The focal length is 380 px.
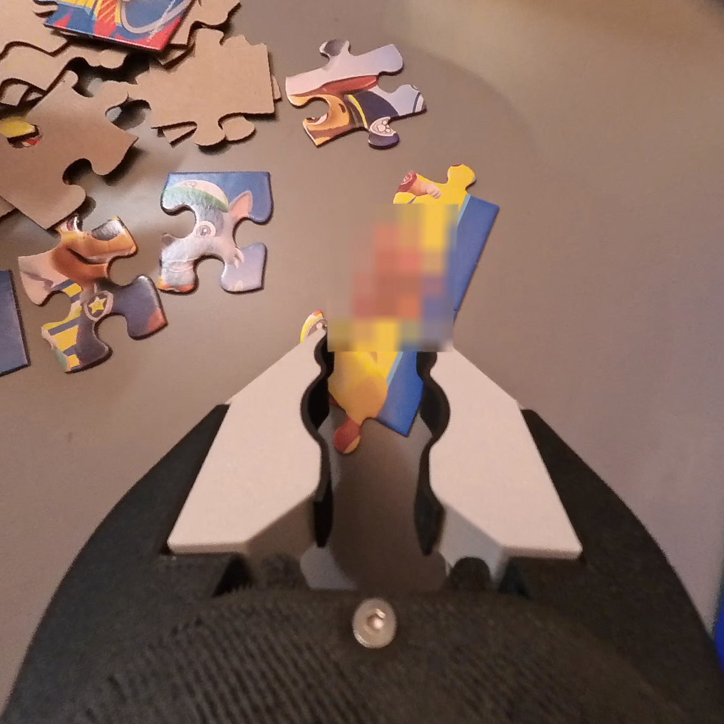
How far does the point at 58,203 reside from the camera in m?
0.172

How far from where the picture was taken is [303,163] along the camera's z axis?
0.179 m

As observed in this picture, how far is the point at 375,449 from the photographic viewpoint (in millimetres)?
148

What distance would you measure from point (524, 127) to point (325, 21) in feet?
0.388

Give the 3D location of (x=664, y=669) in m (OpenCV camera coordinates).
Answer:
(0.039, 0.040, 0.047)

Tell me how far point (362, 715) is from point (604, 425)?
14.5cm

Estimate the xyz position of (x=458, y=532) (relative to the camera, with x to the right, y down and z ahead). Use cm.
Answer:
(1.8, 3.1, 6.8)

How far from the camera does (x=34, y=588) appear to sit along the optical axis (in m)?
0.139

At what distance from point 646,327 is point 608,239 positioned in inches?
1.72

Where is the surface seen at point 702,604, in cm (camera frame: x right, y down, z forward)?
(12.5, 8.9, 13.2)

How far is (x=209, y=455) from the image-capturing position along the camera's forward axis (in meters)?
0.081

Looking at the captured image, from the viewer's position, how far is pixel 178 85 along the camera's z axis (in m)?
0.187

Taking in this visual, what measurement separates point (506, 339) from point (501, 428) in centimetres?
8.1

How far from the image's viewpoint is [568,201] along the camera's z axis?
17.1 centimetres

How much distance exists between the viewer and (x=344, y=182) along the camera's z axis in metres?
0.176

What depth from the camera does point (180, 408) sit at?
15.3 centimetres

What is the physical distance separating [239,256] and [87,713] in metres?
0.152

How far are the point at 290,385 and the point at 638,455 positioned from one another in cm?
14.0
